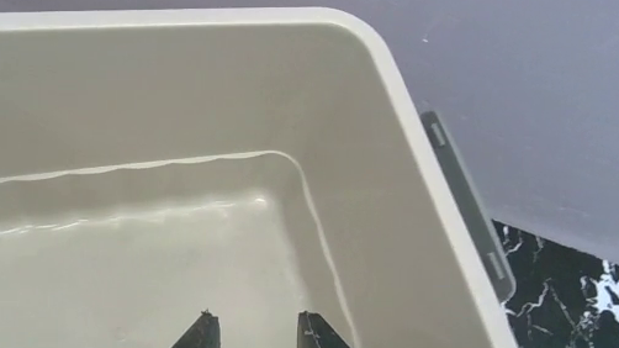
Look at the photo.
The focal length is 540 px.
How far away along the pointing direction is the beige bin at (114,261) from the gripper fingertips? Round it.
13 cm

which way to nudge the arm for the beige bin at (114,261), left or right
Left

